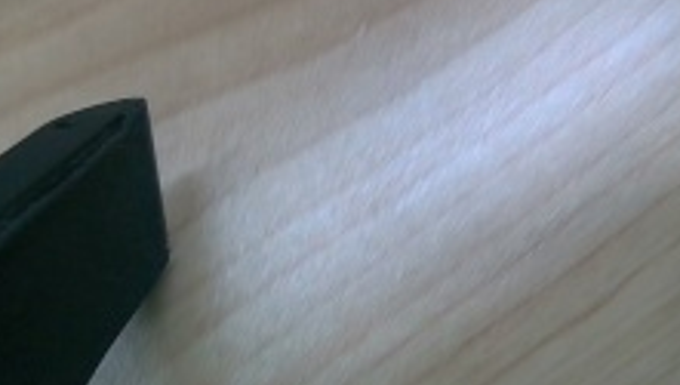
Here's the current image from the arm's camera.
From this vantage point, how far off is the surface at (x=47, y=247)? -> about 2.7 inches
From this vantage point, how far off is the surface at (x=536, y=84)? -> about 4.3 inches
From this vantage point, how far off is the surface at (x=306, y=121)? -> about 4.4 inches
From this vantage point, how far off is the surface at (x=38, y=72)? -> about 4.6 inches
From this vantage point, how far off is the surface at (x=124, y=177)? -> about 3.2 inches
From this vantage point, how far off is the surface at (x=472, y=201)? -> about 4.1 inches
How far does the surface at (x=38, y=72) sit from the surface at (x=432, y=32)? -> about 2.6 inches
How far is the surface at (x=306, y=121) from the surface at (x=472, y=201)? -> about 1.2 inches
